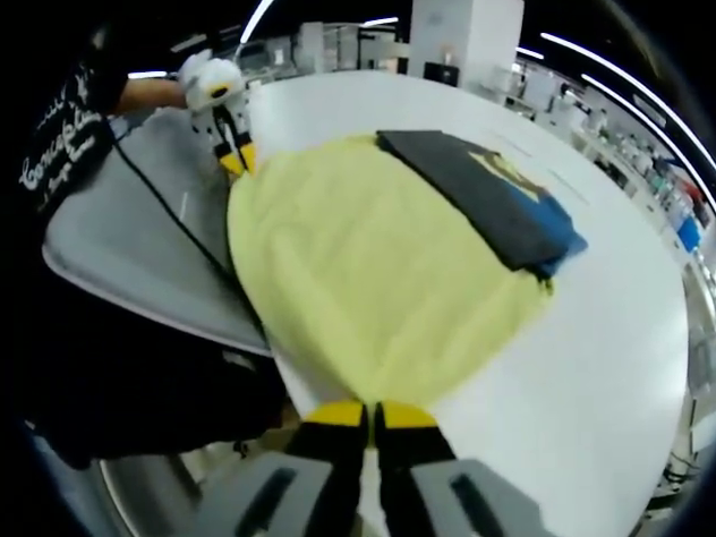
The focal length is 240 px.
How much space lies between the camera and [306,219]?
20.0 cm

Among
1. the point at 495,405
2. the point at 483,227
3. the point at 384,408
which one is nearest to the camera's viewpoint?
the point at 384,408

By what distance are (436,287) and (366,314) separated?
2.09 inches

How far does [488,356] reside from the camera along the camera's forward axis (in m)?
0.13

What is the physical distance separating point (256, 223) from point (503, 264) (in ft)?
0.72

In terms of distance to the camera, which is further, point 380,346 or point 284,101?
point 284,101

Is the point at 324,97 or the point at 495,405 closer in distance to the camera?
the point at 495,405

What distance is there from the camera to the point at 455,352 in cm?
12.7

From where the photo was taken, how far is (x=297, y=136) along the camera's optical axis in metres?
0.37

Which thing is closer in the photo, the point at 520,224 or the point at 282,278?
the point at 282,278

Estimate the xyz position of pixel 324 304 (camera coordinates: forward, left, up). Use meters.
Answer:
(0.146, 0.021, -0.022)

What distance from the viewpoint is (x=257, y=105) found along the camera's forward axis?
2.064 ft

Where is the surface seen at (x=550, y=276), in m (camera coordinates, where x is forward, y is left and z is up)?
(0.170, -0.179, -0.004)

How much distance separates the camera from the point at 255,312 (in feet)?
0.58

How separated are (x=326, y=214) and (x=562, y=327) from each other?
22.9cm

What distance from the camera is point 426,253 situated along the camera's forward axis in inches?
6.83

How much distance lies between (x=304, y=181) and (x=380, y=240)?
0.415 ft

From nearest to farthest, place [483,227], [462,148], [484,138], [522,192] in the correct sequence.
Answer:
[483,227] < [522,192] < [462,148] < [484,138]

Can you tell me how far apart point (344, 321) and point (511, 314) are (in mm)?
121

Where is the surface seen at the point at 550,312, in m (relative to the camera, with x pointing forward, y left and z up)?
(0.151, -0.162, -0.033)

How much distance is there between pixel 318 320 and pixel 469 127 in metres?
0.55

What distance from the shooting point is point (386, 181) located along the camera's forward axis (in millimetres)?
247

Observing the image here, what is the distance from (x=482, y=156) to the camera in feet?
0.98
